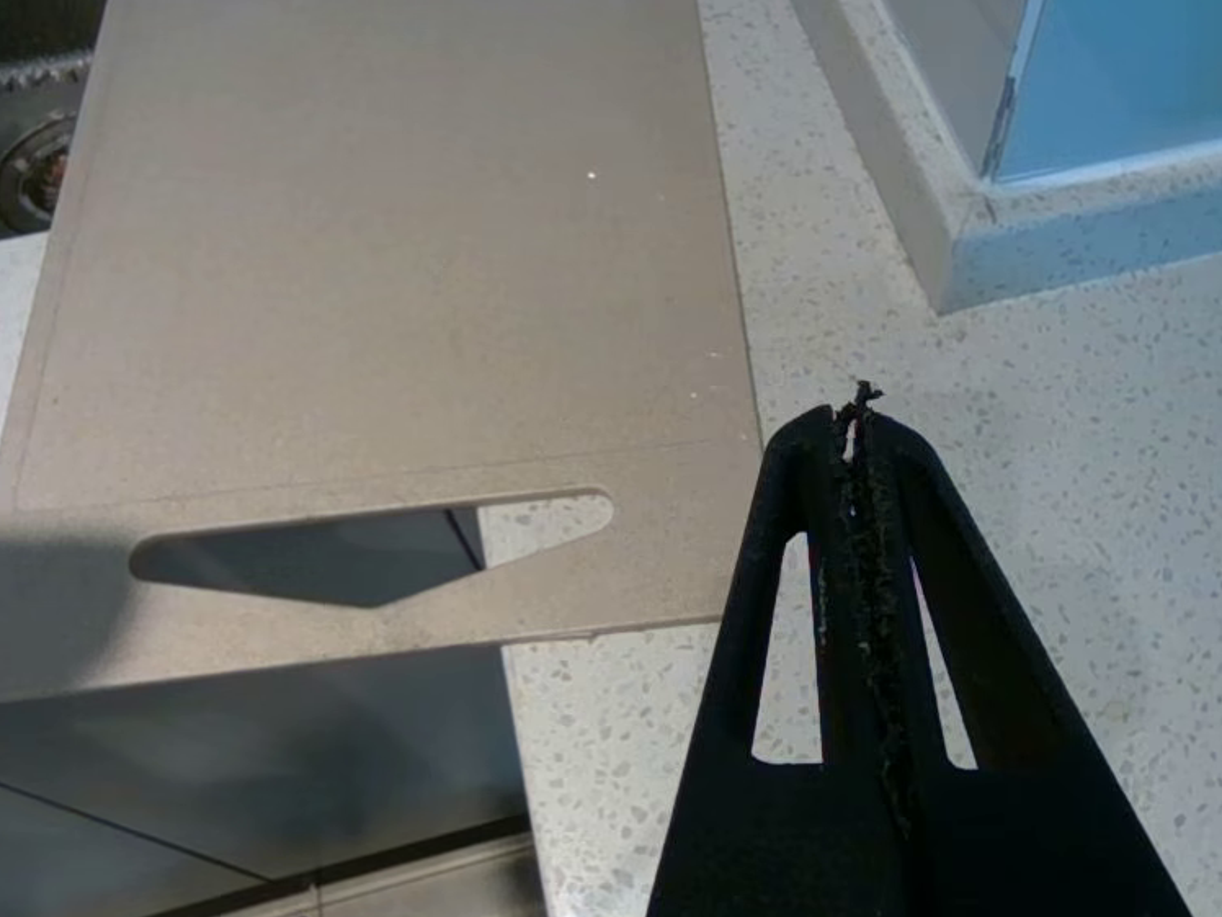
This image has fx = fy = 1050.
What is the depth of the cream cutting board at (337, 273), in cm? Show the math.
True span ~ 25.8 cm
Opposite edges: (33, 308), (730, 230)
Apparent span = sqrt((730 - 33)**2 + (308 - 230)**2) = 701 px
Depth = focal length * true span / apparent span = 1050 * 25.8 / 701 = 38.6 cm
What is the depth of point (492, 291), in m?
0.383
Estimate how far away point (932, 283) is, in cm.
37.8
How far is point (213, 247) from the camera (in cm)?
39.3
